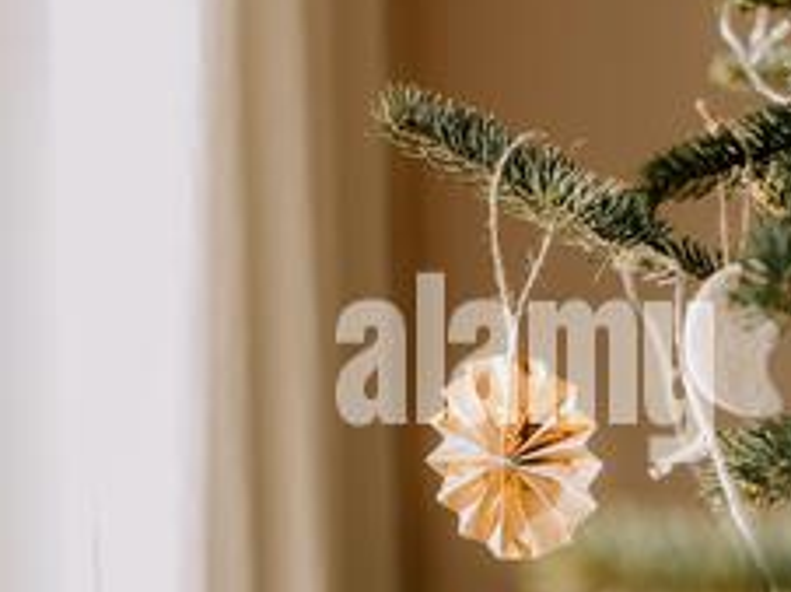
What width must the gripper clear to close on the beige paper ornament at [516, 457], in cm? It measures about 6.6 centimetres.
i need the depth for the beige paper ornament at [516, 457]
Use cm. Somewhere near 90.4 centimetres.
